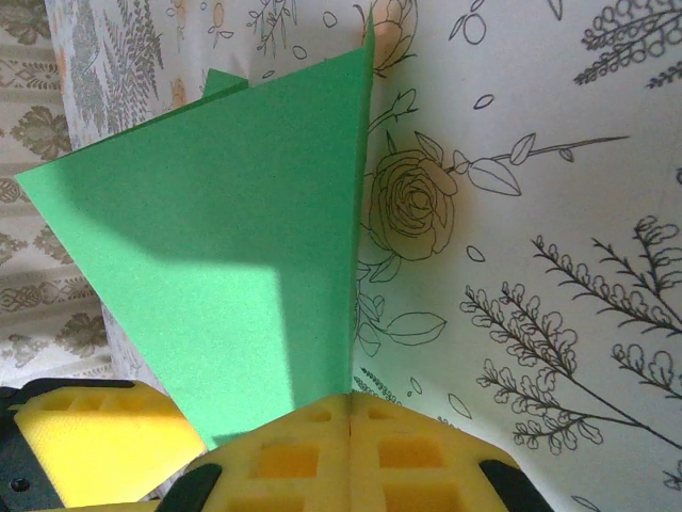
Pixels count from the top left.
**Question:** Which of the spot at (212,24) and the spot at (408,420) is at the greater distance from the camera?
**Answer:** The spot at (212,24).

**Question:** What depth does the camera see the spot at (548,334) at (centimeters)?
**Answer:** ~7.7 cm.

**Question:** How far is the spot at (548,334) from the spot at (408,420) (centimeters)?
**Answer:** ~3.1 cm.

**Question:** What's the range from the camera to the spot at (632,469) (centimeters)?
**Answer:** ~7.0 cm.

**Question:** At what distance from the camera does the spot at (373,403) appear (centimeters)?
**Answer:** ~8.3 cm.

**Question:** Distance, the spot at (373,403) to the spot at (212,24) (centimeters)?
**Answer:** ~15.2 cm.

